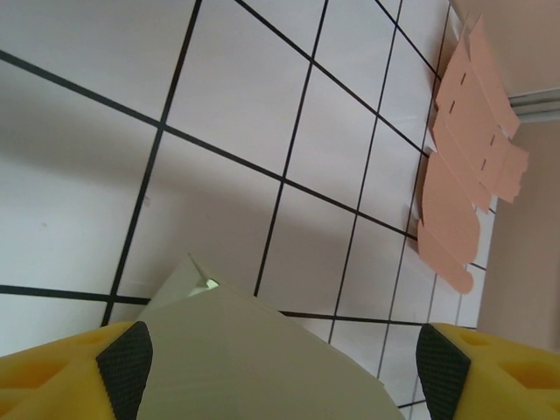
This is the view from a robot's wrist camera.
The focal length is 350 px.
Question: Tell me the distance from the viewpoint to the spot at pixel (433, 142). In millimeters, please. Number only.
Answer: 424

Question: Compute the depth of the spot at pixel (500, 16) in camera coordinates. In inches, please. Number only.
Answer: 18.8

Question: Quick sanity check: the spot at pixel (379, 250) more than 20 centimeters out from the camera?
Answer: yes

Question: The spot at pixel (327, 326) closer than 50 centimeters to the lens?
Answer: yes

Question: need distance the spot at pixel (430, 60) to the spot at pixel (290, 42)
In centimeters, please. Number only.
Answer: 22.9

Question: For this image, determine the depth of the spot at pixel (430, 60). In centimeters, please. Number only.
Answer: 40.5

